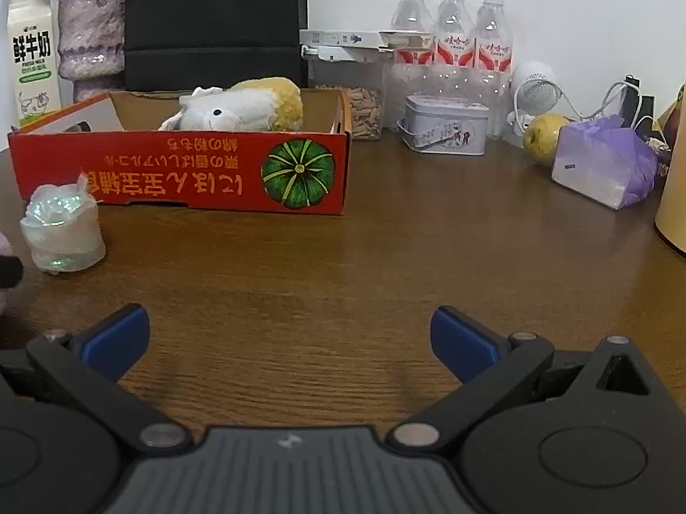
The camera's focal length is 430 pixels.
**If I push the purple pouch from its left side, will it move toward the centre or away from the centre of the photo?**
Away from the centre

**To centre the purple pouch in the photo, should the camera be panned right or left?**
Right

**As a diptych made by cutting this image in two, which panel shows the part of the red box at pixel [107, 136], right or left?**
Left

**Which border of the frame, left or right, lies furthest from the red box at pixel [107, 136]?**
Right

